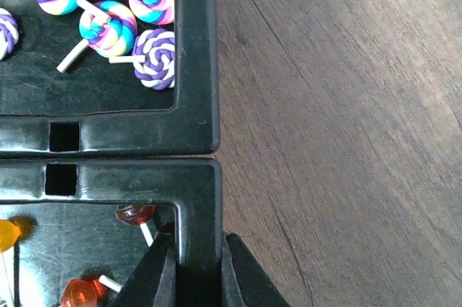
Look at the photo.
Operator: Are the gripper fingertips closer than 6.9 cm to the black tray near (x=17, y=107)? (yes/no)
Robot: no
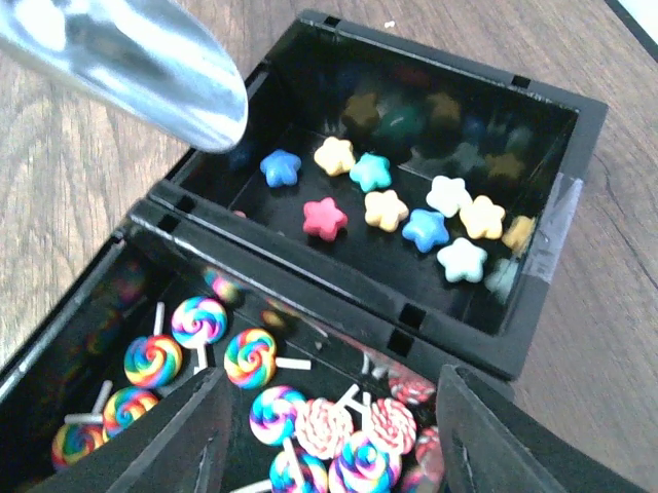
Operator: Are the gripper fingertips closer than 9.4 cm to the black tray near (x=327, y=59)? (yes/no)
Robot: no
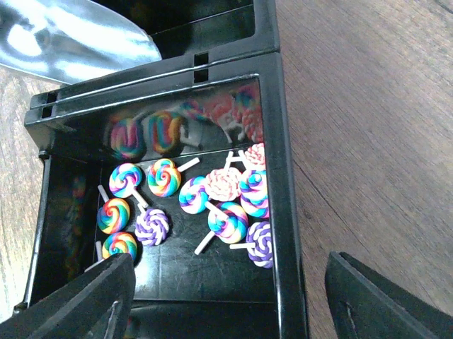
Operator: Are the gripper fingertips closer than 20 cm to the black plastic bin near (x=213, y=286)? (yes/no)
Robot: yes
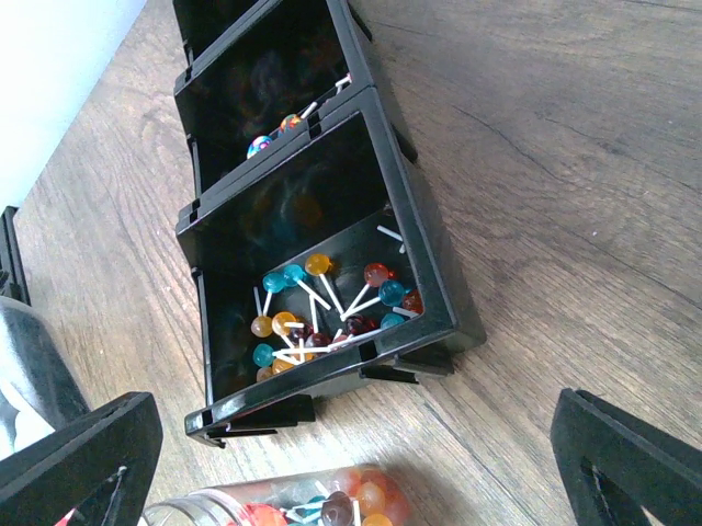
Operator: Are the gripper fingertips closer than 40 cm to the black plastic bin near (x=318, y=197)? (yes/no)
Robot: yes
